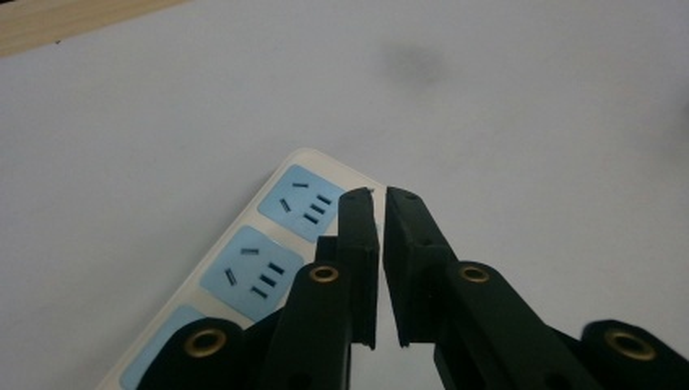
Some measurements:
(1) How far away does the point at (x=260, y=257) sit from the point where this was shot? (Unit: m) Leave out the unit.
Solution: 0.158
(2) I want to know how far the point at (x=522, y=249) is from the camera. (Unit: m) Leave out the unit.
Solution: 0.215
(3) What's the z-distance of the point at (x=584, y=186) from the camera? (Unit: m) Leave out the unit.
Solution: 0.248
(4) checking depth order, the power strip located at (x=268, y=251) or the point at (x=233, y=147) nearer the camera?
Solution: power strip located at (x=268, y=251)
